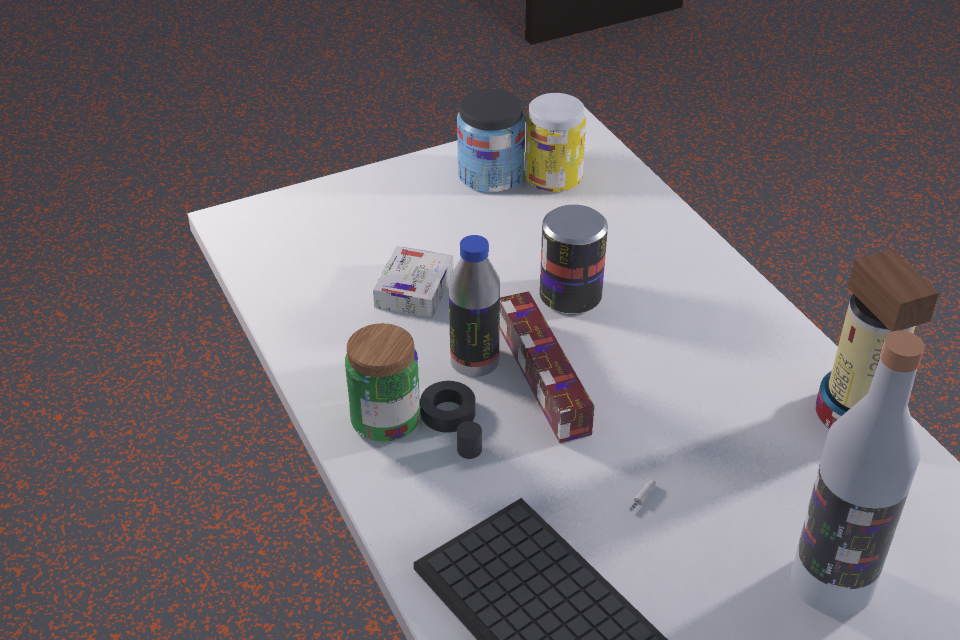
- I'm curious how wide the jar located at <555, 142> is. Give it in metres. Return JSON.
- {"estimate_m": 0.07}
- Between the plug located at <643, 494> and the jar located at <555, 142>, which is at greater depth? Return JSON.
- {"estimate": "jar"}
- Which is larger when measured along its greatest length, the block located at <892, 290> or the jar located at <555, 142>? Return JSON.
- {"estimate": "jar"}
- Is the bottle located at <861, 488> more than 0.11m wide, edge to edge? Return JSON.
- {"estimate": false}
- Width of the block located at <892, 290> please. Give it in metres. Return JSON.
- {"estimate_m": 0.06}
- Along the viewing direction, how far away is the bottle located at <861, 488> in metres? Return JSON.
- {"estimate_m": 1.02}
